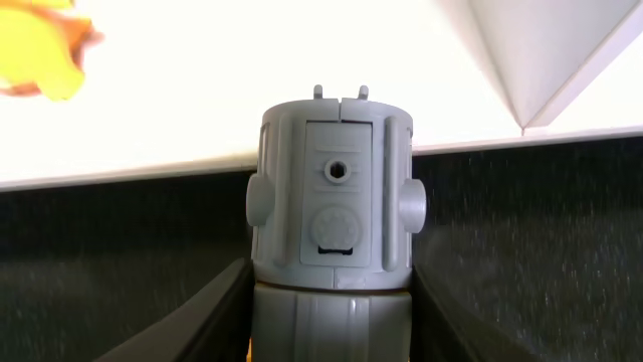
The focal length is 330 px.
- deeper object, point (426, 40) vs the toy truck seen at (334, 221): Point (426, 40).
- depth at point (550, 172): 0.258 m.
- point (390, 26) camera depth: 0.214 m.
- point (77, 85) distance to camera: 0.206 m.
- camera-to-point (454, 275) distance: 0.229 m.
- distance from the toy truck seen at (334, 221) to point (454, 275): 0.183 m.
